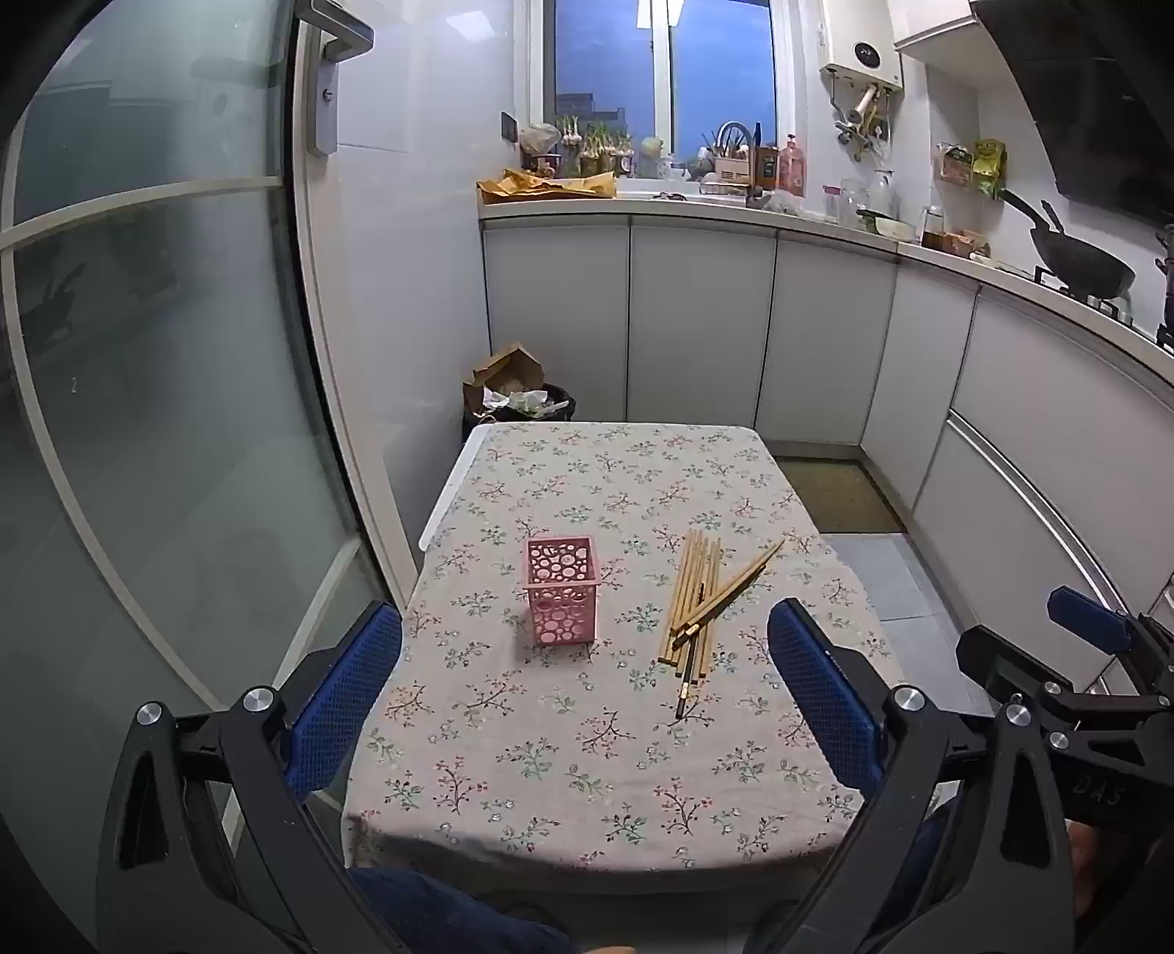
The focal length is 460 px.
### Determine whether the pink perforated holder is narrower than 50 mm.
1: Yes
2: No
2

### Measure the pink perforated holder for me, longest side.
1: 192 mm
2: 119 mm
2

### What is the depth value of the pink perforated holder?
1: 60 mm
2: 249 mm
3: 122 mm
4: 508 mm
4

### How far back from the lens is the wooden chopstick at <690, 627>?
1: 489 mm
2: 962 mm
1

